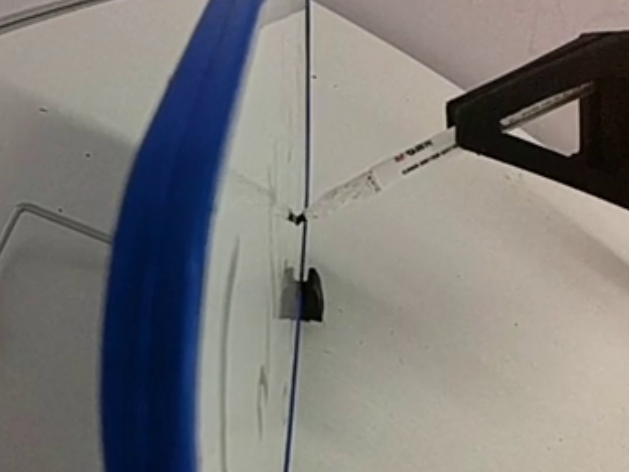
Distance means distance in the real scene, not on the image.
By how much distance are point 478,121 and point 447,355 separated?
0.639 feet

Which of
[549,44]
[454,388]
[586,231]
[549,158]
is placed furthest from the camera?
[549,44]

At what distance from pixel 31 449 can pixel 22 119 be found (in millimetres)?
236

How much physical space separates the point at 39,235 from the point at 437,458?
245 millimetres

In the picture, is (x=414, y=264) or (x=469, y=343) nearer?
(x=469, y=343)

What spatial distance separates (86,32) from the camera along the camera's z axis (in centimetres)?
49.1

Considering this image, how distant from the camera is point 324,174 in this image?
18.21 inches

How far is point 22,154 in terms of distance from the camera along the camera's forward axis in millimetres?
351

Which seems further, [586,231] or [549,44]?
[549,44]

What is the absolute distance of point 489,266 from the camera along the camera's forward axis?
0.47 m

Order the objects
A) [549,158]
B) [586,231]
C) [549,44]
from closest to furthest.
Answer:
[549,158] → [586,231] → [549,44]

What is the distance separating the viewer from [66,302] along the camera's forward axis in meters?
0.29

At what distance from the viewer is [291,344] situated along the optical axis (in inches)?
13.08

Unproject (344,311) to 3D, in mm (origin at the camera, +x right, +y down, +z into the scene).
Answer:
(18, 44, 363)

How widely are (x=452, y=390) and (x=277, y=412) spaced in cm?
11.5

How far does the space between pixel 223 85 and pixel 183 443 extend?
3.2cm

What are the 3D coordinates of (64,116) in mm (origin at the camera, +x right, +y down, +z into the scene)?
(-167, -84, 395)

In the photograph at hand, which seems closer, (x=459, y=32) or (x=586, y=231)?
(x=586, y=231)

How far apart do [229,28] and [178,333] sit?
0.122 feet

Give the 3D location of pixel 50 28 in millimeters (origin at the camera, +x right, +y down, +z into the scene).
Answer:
(-218, -181, 476)

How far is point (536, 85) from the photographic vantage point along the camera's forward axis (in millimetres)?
212

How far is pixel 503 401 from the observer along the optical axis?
1.199 feet

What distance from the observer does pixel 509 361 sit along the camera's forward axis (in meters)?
0.40
